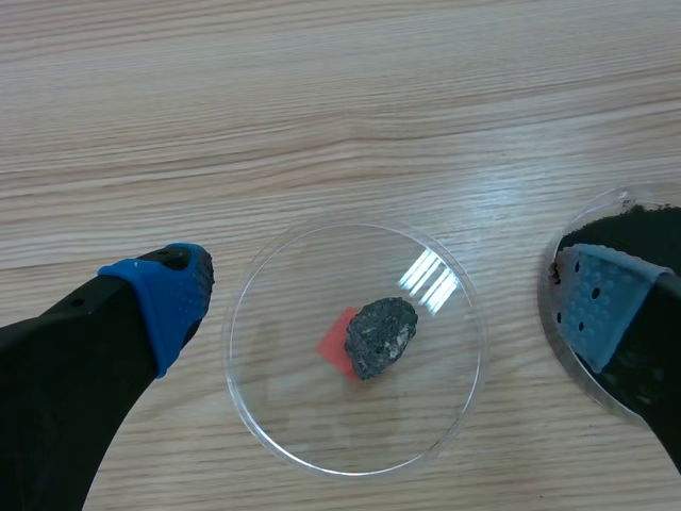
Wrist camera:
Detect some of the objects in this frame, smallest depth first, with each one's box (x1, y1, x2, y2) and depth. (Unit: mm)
- dark gray rock: [345, 298, 418, 380]; 148 mm
- clear petri dish: [223, 218, 486, 478]; 151 mm
- red paper square: [317, 308, 358, 379]; 158 mm
- clear petri dish: [537, 183, 681, 428]; 175 mm

